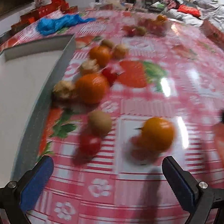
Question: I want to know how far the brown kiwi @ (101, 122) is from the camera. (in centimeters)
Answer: 12.2 cm.

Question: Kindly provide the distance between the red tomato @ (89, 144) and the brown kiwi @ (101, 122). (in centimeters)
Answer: 2.3 cm.

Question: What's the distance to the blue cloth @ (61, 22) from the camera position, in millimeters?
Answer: 346 mm.

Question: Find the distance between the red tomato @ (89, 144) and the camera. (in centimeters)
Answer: 11.4 cm.

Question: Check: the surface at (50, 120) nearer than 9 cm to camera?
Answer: No.

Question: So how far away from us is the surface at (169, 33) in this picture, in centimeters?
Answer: 35.2 cm.

